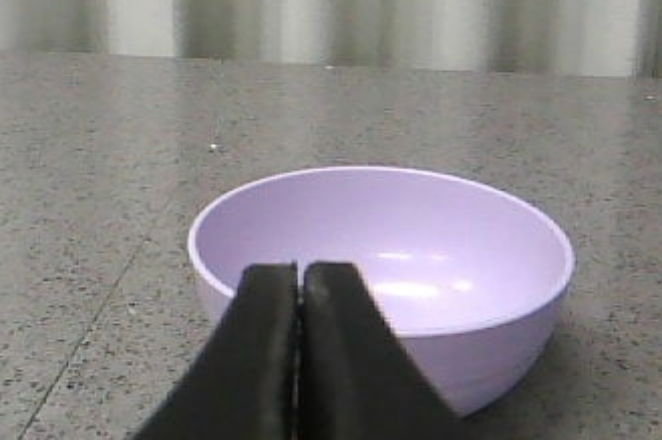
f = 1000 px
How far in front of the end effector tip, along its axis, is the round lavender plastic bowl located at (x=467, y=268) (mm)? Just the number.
234
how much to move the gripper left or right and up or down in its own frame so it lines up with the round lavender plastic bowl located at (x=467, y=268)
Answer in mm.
66 to the right / 134 down
